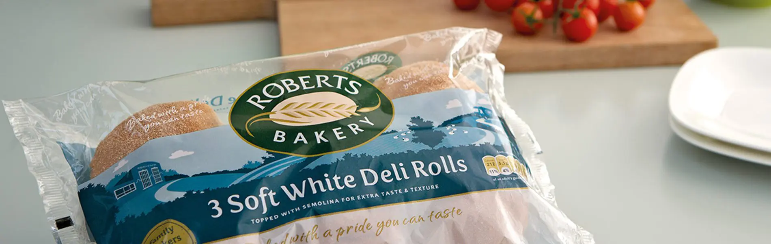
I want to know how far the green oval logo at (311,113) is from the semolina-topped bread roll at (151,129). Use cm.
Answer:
Straight line: 9.9 cm.
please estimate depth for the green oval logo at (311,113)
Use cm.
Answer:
Close to 62.0 cm.
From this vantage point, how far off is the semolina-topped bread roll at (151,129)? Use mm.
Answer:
The depth is 610 mm.
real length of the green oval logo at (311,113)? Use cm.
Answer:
I make the green oval logo at (311,113) about 10.2 cm.
